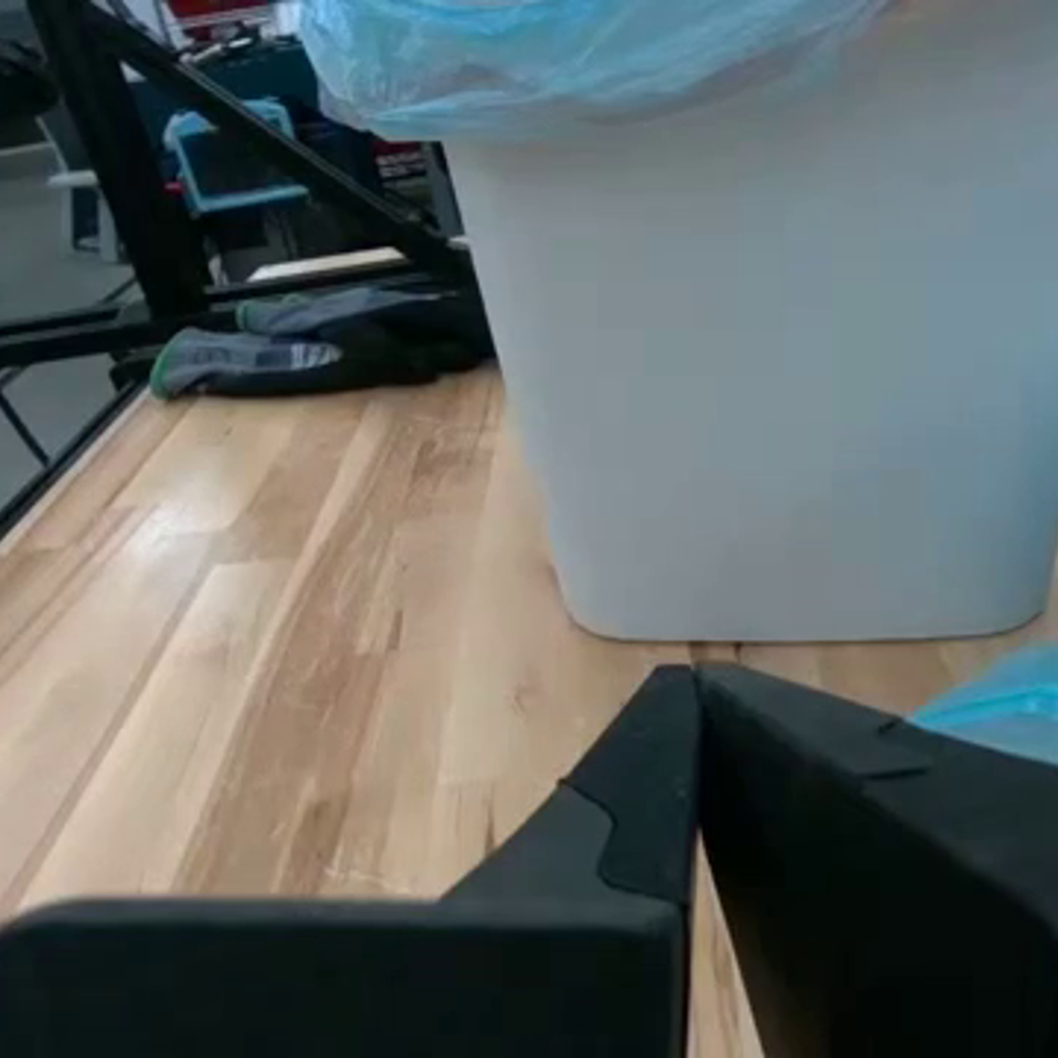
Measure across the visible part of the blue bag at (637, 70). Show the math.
Physical span ≈ 13.0 cm
Opposite edges: (318, 70), (812, 70)
Span in pixels = 812 - 318 = 494 px
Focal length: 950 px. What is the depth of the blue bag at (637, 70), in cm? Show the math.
Distance = focal length * physical span / span in pixels = 950 * 13.0 / 494 = 25.0 cm
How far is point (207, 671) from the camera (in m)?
0.39
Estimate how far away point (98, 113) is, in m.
0.67
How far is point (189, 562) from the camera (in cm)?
47.0
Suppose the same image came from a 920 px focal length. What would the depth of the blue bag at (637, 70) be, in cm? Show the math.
Distance = focal length * physical span / span in pixels = 920 * 13.0 / 494 = 24.2 cm
